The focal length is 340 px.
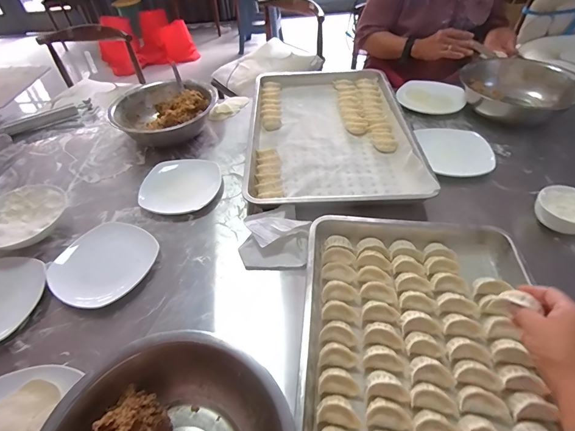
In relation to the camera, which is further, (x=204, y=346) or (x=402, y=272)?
(x=402, y=272)

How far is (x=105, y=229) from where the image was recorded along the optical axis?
26.16 inches

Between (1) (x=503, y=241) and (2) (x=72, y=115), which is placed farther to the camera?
(2) (x=72, y=115)

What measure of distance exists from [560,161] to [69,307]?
3.379ft

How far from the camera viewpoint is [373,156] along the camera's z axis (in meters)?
0.806

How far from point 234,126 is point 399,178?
45.8cm

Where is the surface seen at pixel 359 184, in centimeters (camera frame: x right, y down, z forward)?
(15.4, -6.7, 74.8)

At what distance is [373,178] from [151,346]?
0.548 meters

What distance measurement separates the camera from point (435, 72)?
111.5 centimetres

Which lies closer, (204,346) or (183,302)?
(204,346)

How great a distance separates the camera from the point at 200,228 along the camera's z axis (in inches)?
26.45

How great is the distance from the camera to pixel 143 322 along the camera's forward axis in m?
0.541

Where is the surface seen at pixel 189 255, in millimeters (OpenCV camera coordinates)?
(-185, 75, 629)

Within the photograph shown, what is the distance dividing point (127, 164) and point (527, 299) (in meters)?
0.841

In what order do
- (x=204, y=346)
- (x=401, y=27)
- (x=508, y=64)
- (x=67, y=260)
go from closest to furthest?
(x=204, y=346) < (x=67, y=260) < (x=508, y=64) < (x=401, y=27)

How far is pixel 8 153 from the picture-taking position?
0.913 metres

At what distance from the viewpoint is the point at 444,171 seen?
0.741 metres

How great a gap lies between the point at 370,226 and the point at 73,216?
0.624 m

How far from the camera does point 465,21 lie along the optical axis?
3.453ft

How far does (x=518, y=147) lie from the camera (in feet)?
2.688

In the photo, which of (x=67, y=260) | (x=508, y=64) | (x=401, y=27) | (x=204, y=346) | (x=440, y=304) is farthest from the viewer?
(x=401, y=27)

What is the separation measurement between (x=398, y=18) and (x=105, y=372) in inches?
47.01

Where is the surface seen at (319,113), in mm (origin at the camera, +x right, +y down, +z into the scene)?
(88, -288, 966)
